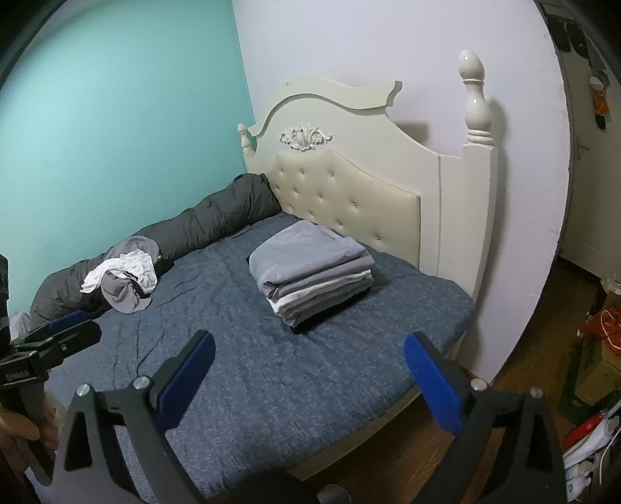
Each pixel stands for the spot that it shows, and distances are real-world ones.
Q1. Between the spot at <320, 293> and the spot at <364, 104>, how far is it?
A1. 49 centimeters

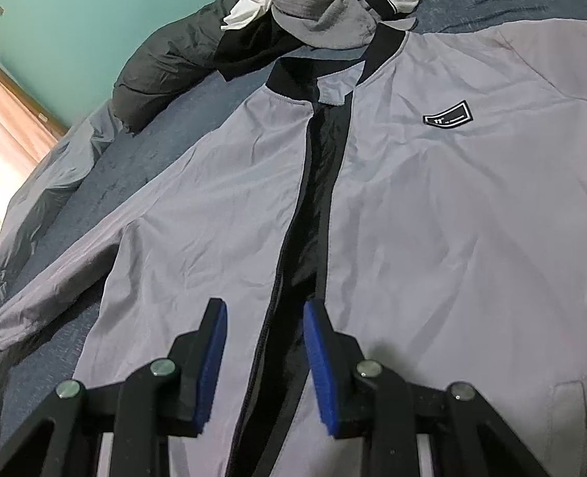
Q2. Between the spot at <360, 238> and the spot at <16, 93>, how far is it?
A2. 213 centimeters

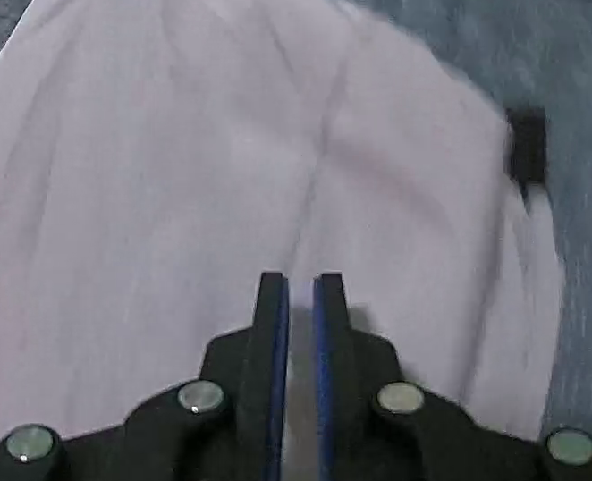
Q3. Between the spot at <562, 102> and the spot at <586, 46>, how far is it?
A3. 5 centimeters

